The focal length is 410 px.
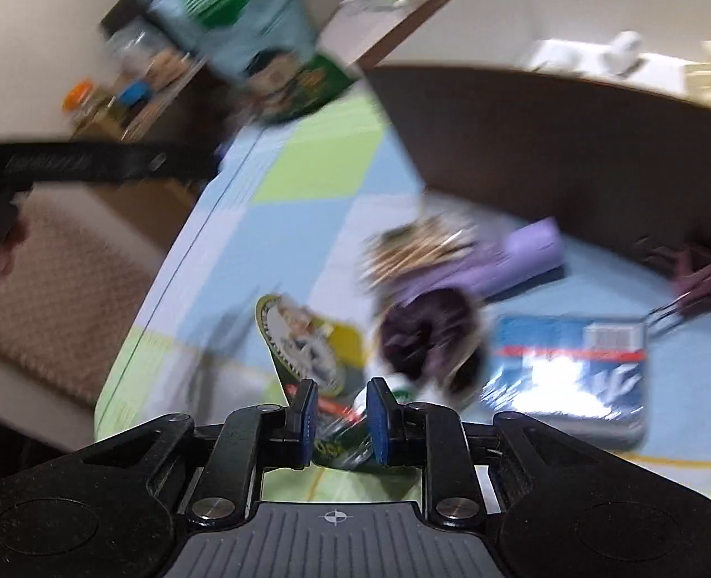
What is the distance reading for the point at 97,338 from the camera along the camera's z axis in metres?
1.011

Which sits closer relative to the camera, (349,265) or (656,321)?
(656,321)

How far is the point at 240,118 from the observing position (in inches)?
45.91

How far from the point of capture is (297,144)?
1.515ft

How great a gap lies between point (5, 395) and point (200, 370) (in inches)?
41.87

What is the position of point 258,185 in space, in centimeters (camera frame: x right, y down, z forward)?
(-11.0, -11.7, 45.4)

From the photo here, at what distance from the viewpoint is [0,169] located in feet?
0.336

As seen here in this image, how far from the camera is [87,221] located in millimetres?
1051

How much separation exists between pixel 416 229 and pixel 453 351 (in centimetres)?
9.7

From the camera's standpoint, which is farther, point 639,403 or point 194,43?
point 194,43

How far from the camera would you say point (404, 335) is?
8.69 inches

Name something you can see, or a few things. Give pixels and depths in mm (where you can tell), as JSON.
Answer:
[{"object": "lilac tube", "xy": [519, 253], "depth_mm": 216}, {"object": "blue tissue pack", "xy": [573, 364], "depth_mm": 170}, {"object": "green-and-yellow packet", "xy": [306, 343]}, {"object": "cotton swabs", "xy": [419, 243], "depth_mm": 251}]

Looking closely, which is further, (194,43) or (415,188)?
(194,43)

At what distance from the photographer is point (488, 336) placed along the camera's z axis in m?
0.200

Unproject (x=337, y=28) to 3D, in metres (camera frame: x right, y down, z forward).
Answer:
(-0.027, -0.484, 0.667)

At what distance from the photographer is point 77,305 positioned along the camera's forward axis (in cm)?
95.8

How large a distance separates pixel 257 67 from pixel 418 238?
0.323 meters

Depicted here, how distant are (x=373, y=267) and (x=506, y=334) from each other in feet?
0.315
